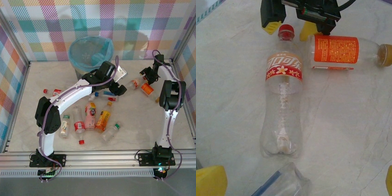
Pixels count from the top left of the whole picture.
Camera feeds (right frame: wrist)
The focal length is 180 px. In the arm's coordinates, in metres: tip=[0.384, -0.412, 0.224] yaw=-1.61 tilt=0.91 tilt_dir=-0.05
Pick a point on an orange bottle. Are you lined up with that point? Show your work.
Orange bottle: pixel (344, 51)
Going straight down, the gripper lands at: (305, 186)
Gap right in the picture ≈ 0.067 m
Gap up in the picture ≈ 0.205 m
Picture right, in the arm's axes = (cos(yaw), sin(yaw)) = (cos(-1.61), sin(-1.61)) = (-0.039, -0.999)
Picture up, in the arm's axes = (-sin(yaw), cos(yaw)) = (0.999, -0.039)
Move = gap right × picture right + gap up × picture up = 0.067 × (-0.039, -0.999) + 0.205 × (0.999, -0.039) = (0.202, -0.075) m
Target = tip + move = (0.384, -0.412) + (0.202, -0.075) = (0.586, -0.487) m
Length of the move = √(0.202² + (-0.075)²) = 0.215 m
Lined up (within 0.02 m)? 0.215 ≥ 0.02, so no
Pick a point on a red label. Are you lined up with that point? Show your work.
Red label: pixel (283, 72)
Going straight down, the gripper lands at: (305, 186)
Gap right in the picture ≈ -0.032 m
Gap up in the picture ≈ 0.161 m
Picture right, in the arm's axes = (cos(yaw), sin(yaw)) = (cos(-1.61), sin(-1.61)) = (-0.039, -0.999)
Picture up, in the arm's axes = (-sin(yaw), cos(yaw)) = (0.999, -0.039)
Move = gap right × picture right + gap up × picture up = -0.032 × (-0.039, -0.999) + 0.161 × (0.999, -0.039) = (0.162, 0.026) m
Target = tip + move = (0.384, -0.412) + (0.162, 0.026) = (0.546, -0.386) m
Length of the move = √(0.162² + 0.026²) = 0.164 m
Lined up (within 0.02 m)? 0.164 ≥ 0.02, so no
